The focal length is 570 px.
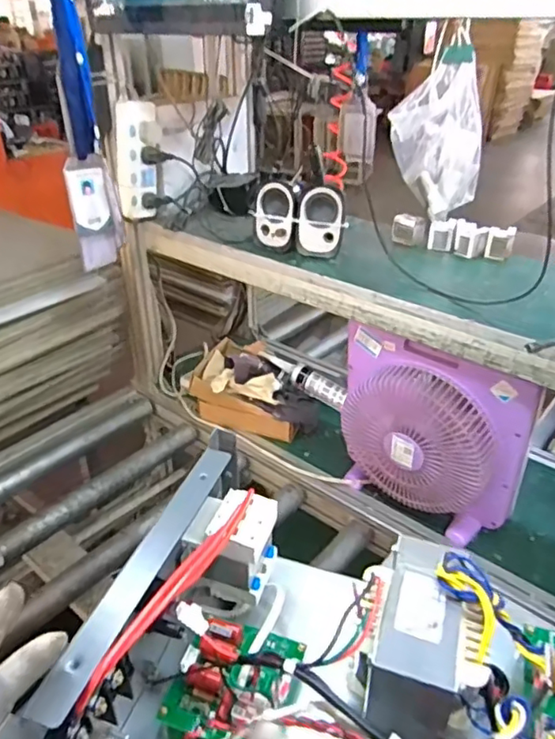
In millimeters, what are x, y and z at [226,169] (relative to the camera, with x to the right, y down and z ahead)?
(-114, -448, 1280)

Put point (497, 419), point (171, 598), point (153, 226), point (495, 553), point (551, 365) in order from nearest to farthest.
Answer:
point (171, 598)
point (551, 365)
point (497, 419)
point (495, 553)
point (153, 226)

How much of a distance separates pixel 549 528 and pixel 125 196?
98.4 centimetres

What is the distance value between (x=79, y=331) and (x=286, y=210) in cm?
59.0

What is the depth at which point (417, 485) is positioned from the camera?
961 mm

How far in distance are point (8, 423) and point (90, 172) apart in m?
0.616

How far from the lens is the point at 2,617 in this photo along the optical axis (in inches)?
13.07

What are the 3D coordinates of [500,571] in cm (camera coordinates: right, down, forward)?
(34.8, 31.6, 89.7)

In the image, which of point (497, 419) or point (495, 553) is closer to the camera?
point (497, 419)

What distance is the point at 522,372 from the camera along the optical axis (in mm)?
764

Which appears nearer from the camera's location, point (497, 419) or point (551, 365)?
point (551, 365)

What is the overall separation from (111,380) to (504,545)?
969 millimetres

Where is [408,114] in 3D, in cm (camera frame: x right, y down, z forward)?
(23.8, -46.3, 104.0)

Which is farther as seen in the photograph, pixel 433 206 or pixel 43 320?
pixel 43 320

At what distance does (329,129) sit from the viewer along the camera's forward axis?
1558mm

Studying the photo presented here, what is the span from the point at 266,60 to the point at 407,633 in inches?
47.57

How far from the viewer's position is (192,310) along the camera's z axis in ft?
5.551

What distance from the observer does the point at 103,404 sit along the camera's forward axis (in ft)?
4.511

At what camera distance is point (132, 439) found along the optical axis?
1.443m

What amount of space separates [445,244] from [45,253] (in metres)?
0.818

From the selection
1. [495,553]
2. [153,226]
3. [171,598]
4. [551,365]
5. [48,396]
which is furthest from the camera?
[48,396]

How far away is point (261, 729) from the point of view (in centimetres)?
29.3

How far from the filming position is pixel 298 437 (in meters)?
1.215
